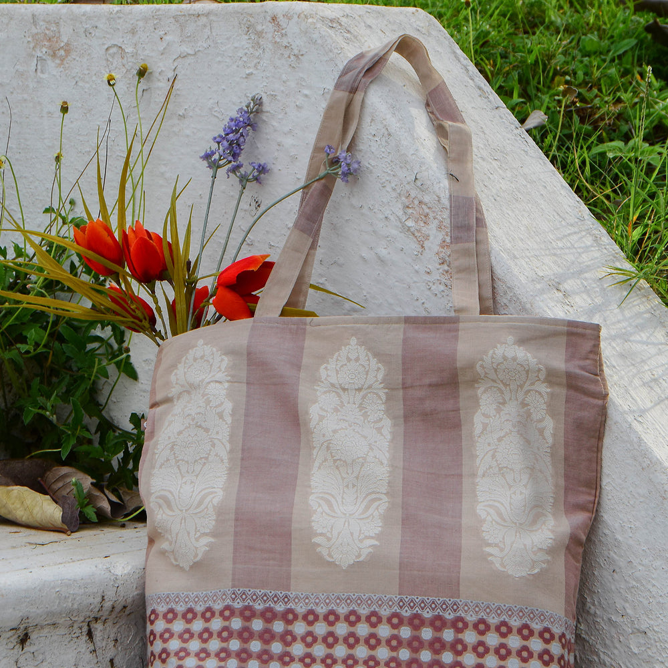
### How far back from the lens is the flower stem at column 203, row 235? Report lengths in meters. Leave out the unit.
0.799

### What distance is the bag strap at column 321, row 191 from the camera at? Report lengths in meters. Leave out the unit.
0.806

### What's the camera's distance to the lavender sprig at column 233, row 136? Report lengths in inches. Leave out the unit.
33.2

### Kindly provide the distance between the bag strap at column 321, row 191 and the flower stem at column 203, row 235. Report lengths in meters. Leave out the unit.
0.105

